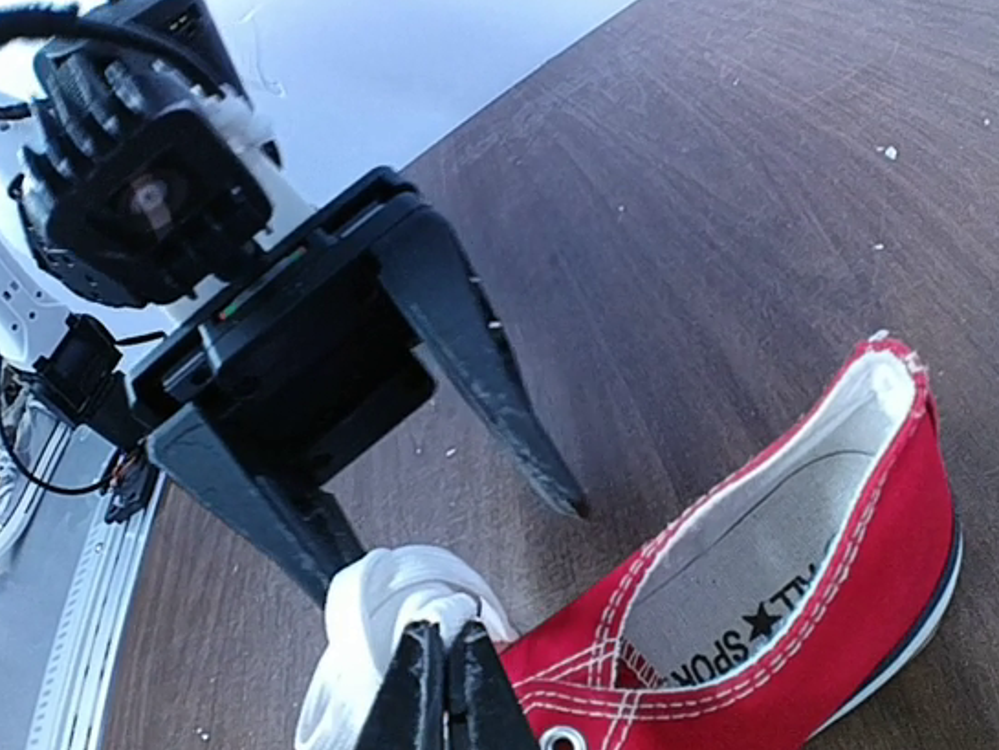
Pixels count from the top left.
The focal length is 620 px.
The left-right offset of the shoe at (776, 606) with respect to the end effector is 8.3 cm to the right.
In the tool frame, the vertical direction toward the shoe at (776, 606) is down.
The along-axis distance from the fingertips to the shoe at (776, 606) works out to 2.5 cm.
